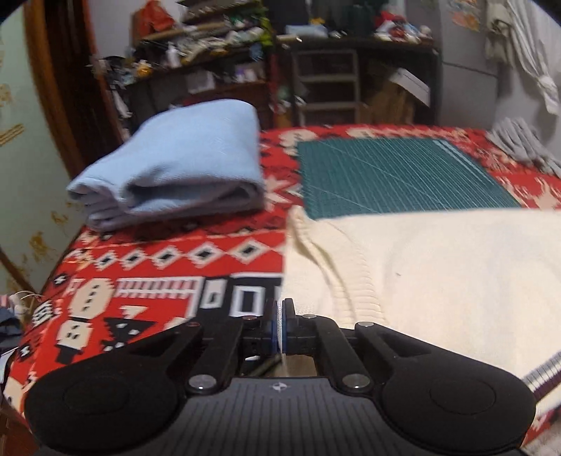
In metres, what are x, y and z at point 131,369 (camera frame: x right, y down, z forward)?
(-0.041, 0.034, 0.058)

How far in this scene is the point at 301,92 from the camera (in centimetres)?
152.2

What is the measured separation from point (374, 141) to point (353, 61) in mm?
1536

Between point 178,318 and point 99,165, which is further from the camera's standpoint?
point 99,165

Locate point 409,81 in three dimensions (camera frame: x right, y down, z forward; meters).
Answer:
(0.784, -0.998, 1.221)

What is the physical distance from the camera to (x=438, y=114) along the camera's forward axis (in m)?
1.285

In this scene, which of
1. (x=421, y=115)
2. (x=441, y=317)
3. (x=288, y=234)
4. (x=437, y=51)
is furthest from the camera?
(x=421, y=115)

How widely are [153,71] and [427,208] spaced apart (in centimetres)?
190.1

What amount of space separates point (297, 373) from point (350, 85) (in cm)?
191.4

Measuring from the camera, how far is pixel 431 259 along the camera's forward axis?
181 mm

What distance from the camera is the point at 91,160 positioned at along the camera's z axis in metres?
1.876

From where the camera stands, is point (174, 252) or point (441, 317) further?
point (174, 252)

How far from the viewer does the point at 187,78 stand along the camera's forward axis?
140.4 cm

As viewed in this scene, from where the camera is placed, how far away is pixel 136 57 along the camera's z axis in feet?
4.339

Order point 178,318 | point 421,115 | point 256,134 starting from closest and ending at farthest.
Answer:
point 178,318 → point 256,134 → point 421,115

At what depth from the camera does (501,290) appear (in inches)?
5.84

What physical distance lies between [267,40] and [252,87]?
0.326m

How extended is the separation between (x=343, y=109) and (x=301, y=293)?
1848mm

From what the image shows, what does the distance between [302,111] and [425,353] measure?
1.909 m

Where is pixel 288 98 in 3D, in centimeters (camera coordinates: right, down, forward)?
(4.5, -90.0, 142.3)

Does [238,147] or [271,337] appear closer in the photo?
[271,337]

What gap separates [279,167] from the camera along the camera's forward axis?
0.361 metres

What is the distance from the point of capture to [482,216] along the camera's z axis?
0.215m
